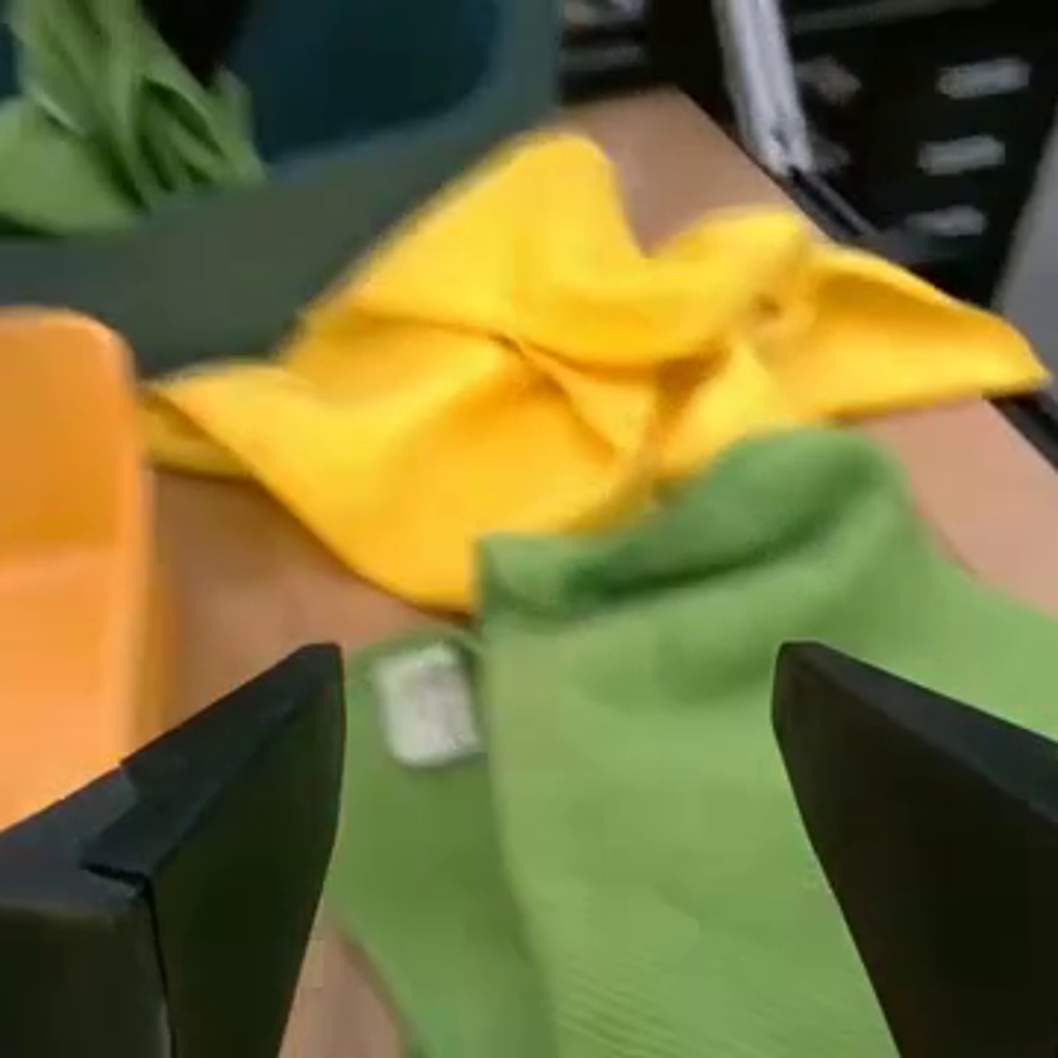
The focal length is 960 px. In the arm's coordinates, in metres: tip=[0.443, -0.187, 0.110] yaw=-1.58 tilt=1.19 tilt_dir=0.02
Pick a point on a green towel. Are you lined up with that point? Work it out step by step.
Green towel: at (577, 868)
Where the gripper would land if lowered vertically: (564, 941)
Offset right in the image: about 0.003 m
Offset up in the image: about 0.012 m
Image right, in the arm's axes = (cos(yaw), sin(yaw)) = (cos(-1.58), sin(-1.58)) = (-0.009, -1.000)
Image up, in the arm's axes = (-sin(yaw), cos(yaw)) = (1.000, -0.009)
Move = offset right * image right + offset up * image up = 0.003 * (-0.009, -1.000) + 0.012 * (1.000, -0.009) = (0.012, -0.003) m
New position = tip + move = (0.443, -0.187) + (0.012, -0.003) = (0.455, -0.190) m
Length of the move = sqrt(0.012^2 + (-0.003)^2) = 0.012 m
Lined up (within 0.02 m)? 0.012 < 0.02, so yes
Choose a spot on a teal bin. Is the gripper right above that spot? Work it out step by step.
Teal bin: at (395, 83)
Where the gripper would land if lowered vertically: (564, 941)
Offset right in the image: about -0.053 m
Offset up in the image: about 0.408 m
Image right, in the arm's axes = (cos(yaw), sin(yaw)) = (cos(-1.58), sin(-1.58)) = (-0.009, -1.000)
Image up, in the arm's axes = (-sin(yaw), cos(yaw)) = (1.000, -0.009)
Move = offset right * image right + offset up * image up = -0.053 * (-0.009, -1.000) + 0.408 * (1.000, -0.009) = (0.408, 0.049) m
New position = tip + move = (0.443, -0.187) + (0.408, 0.049) = (0.851, -0.138) m
Length of the move = sqrt(0.408^2 + 0.049^2) = 0.411 m
Lined up (within 0.02 m)? 0.411 >= 0.02, so no
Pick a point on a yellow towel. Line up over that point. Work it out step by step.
Yellow towel: at (527, 371)
Where the gripper would land if lowered vertically: (564, 941)
Offset right in the image: about 0.000 m
Offset up in the image: about 0.189 m
Image right, in the arm's axes = (cos(yaw), sin(yaw)) = (cos(-1.58), sin(-1.58)) = (-0.009, -1.000)
Image up, in the arm's axes = (-sin(yaw), cos(yaw)) = (1.000, -0.009)
Move = offset right * image right + offset up * image up = 0.000 * (-0.009, -1.000) + 0.189 * (1.000, -0.009) = (0.189, -0.002) m
New position = tip + move = (0.443, -0.187) + (0.189, -0.002) = (0.632, -0.189) m
Length of the move = sqrt(0.189^2 + (-0.002)^2) = 0.189 m
Already lined up (within 0.02 m)? 0.189 >= 0.02, so no
